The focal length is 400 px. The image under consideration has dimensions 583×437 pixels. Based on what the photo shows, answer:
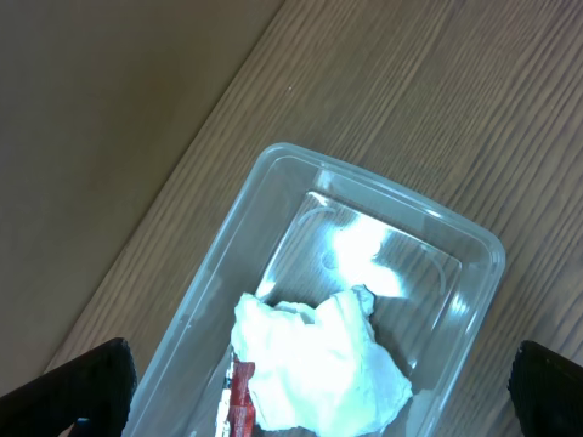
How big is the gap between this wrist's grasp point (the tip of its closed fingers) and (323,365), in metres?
0.237

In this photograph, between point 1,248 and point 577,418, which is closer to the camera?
point 577,418

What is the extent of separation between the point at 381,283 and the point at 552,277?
0.141 metres

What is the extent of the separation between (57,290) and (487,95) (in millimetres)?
447

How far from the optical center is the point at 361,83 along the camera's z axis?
0.389 metres

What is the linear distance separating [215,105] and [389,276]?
0.258m

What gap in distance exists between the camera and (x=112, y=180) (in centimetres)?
37.8

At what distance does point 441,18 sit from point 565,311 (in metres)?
0.293

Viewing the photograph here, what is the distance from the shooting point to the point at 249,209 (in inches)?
11.81

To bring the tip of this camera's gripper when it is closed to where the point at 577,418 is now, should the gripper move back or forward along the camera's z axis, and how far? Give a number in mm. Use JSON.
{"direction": "back", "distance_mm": 27}

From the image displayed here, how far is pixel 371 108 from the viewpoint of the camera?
381 millimetres

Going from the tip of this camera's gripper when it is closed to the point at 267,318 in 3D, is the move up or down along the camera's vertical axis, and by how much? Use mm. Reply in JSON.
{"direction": "down", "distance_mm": 48}

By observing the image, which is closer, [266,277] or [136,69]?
[136,69]

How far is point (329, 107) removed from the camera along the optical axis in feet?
1.293

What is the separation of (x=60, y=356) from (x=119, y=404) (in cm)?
41.1

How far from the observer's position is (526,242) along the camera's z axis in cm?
32.1

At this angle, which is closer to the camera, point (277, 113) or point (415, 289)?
point (415, 289)

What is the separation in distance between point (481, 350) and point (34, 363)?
432 millimetres

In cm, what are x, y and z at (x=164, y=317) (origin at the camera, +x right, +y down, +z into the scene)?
(-12.6, 10.0, 40.6)

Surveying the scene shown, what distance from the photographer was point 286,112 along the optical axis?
0.407 m

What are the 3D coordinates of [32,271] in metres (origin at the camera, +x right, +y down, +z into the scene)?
(-0.224, 0.046, 0.357)

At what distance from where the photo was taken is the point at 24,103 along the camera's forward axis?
28.0 centimetres

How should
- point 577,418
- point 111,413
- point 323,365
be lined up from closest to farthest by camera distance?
point 577,418 → point 111,413 → point 323,365

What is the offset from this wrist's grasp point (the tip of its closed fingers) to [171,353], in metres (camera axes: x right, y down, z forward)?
(-0.094, 0.065, 0.201)

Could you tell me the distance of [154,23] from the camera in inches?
13.00

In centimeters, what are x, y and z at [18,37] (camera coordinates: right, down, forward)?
(-16.9, -11.3, 25.7)

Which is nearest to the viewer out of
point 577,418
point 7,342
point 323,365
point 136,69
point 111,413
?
point 577,418
